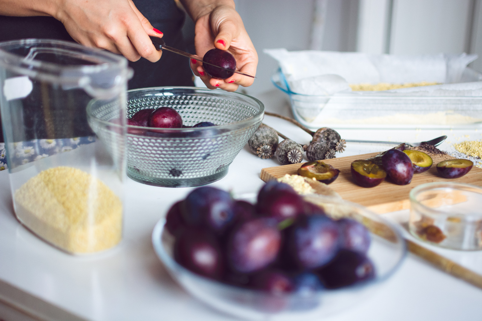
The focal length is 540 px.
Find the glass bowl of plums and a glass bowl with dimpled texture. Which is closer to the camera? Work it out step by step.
Glass bowl of plums: pixel (275, 252), depth ≈ 40.8 cm
Glass bowl with dimpled texture: pixel (186, 143), depth ≈ 60.3 cm
Comparison: 40.8 < 60.3
Closer to the camera: glass bowl of plums
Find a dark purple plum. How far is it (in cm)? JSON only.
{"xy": [346, 270], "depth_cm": 40.7}
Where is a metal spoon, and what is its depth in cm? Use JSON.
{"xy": [429, 142], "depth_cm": 82.6}
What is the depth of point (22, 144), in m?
0.528
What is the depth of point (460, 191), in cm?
58.8
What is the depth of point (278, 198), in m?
0.441
